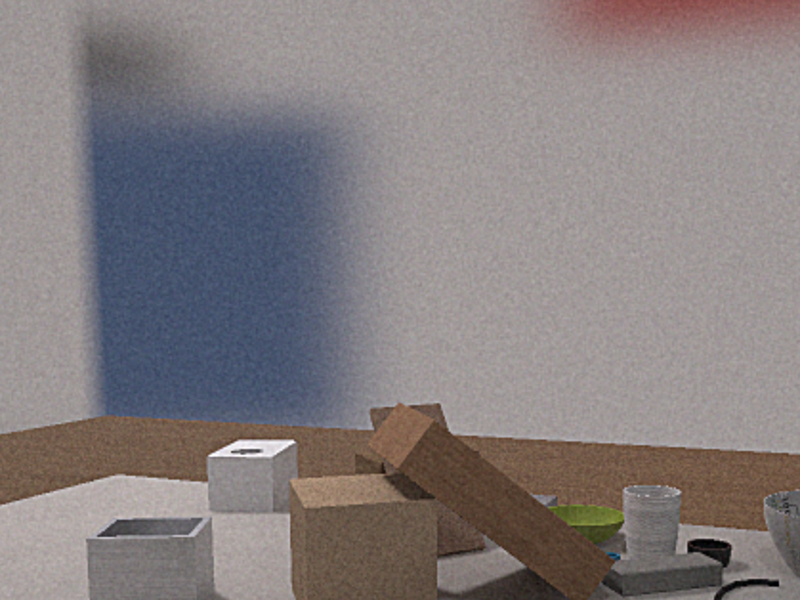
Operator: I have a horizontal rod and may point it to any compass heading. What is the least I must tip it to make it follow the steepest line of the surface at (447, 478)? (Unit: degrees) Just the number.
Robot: 90
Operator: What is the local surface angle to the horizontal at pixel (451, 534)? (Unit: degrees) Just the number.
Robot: 55
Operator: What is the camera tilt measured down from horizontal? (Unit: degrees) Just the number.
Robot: 0
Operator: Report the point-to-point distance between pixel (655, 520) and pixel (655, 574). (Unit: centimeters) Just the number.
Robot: 7.8
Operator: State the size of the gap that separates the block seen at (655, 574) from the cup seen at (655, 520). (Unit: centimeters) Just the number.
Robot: 3.1
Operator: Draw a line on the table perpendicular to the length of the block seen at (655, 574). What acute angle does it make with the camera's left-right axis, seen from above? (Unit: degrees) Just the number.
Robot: 75
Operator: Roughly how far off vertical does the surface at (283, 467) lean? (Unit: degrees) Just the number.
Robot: 0
